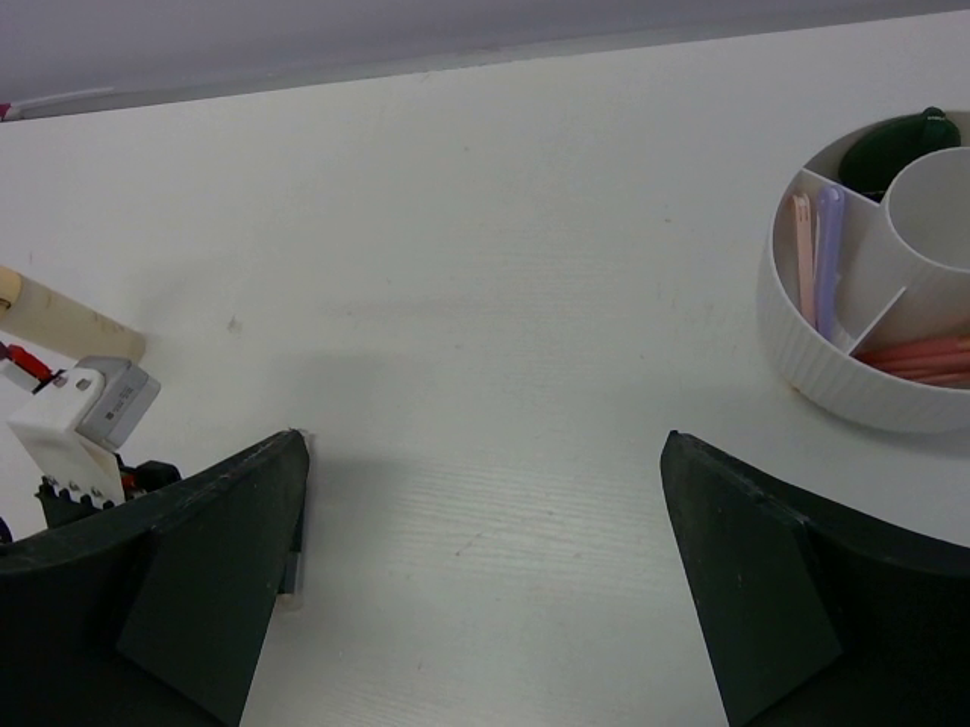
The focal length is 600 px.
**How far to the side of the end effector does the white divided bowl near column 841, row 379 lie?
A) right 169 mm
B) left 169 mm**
A)

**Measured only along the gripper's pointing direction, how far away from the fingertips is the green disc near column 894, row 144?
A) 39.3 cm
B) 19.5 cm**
B)

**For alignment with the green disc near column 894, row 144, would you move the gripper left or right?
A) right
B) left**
A)

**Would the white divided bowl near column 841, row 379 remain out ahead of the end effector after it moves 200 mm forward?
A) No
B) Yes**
A)

